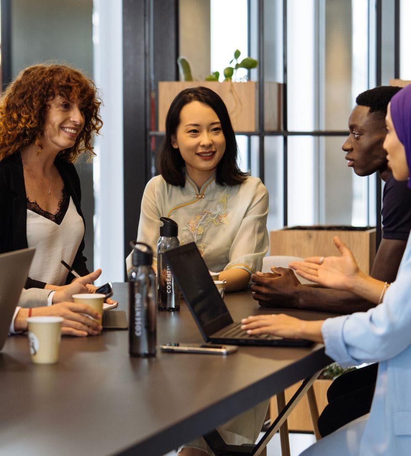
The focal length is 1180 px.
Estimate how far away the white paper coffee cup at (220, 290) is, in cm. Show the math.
Opposite edges: (222, 280), (222, 298)
Real size ≈ 4.6 cm
Apparent size = 298 - 280 = 18 px
Distance = focal length · real size / apparent size = 1180 · 4.6 / 18 = 301.6 cm
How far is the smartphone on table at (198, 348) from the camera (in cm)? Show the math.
Opposite edges: (159, 348), (236, 350)
Real size ≈ 17.3 cm
Apparent size = √((236 - 159)² + (350 - 348)²) = 77 px
Distance = focal length · real size / apparent size = 1180 · 17.3 / 77 = 265.1 cm
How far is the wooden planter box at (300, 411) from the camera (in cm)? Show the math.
Opposite edges: (270, 403), (327, 403)
Real size ≈ 24.9 cm
Apparent size = 327 - 270 = 57 px
Distance = focal length · real size / apparent size = 1180 · 24.9 / 57 = 515.5 cm
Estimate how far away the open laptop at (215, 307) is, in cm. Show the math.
Opposite edges: (181, 245), (301, 347)
Real size ≈ 36.7 cm
Apparent size = √((301 - 181)² + (347 - 245)²) = 157 px
Distance = focal length · real size / apparent size = 1180 · 36.7 / 157 = 275.8 cm
